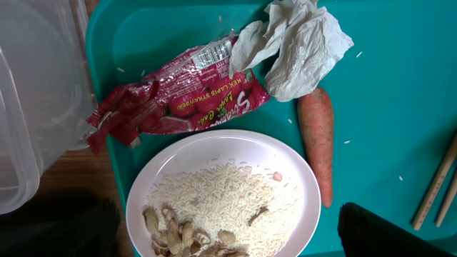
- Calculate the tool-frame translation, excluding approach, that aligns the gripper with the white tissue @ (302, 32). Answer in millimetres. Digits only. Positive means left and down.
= (-45, -63)
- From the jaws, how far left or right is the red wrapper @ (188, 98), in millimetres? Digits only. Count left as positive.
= 32
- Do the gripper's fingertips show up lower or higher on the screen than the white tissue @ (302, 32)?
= lower
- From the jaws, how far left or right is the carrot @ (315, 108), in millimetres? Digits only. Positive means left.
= -71
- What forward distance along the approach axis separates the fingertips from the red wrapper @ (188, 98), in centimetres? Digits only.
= 10.4
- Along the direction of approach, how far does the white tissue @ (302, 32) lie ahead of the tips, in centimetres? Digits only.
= 7.9
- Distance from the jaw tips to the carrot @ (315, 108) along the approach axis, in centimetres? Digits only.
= 10.8
